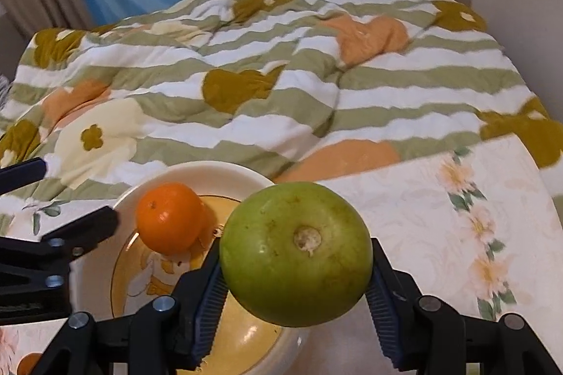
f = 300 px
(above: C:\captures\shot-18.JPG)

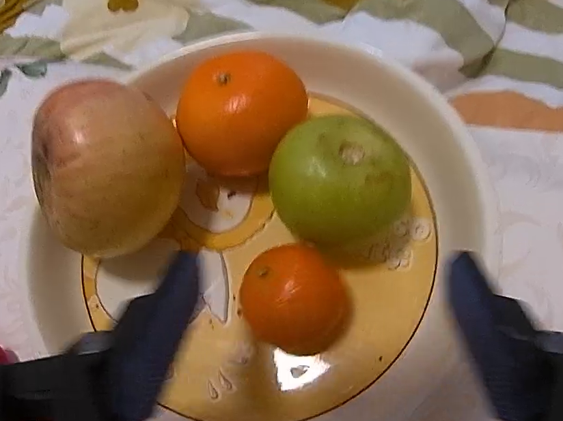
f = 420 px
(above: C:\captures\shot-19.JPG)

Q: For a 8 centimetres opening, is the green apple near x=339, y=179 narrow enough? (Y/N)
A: Y
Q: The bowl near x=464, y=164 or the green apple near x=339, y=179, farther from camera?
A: the bowl
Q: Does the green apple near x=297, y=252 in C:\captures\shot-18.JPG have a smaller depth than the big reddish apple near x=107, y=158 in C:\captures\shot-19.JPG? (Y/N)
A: Y
